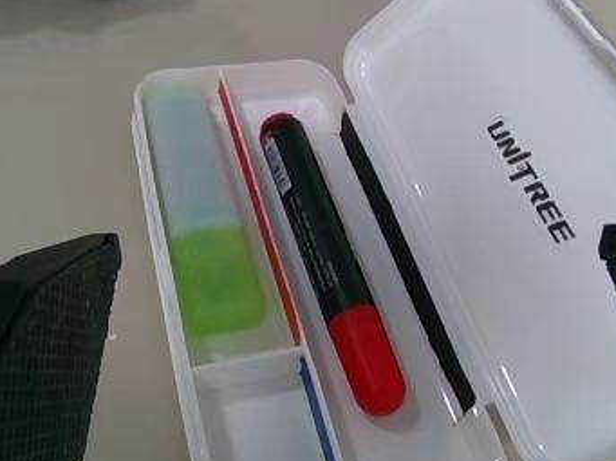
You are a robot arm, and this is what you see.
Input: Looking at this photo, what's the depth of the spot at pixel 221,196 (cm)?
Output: 25.9 cm
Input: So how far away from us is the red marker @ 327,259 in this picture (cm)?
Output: 24.5 cm
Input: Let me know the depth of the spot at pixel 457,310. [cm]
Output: 24.5 cm
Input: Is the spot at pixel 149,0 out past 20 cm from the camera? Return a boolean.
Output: True
